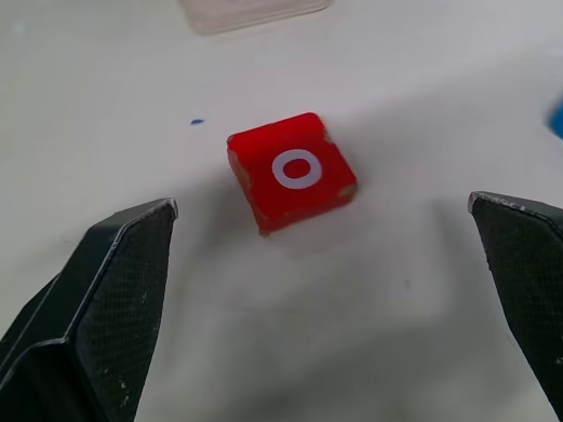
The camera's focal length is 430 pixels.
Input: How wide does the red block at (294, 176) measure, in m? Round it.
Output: About 0.03 metres.
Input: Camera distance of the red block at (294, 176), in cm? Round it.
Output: About 12 centimetres.
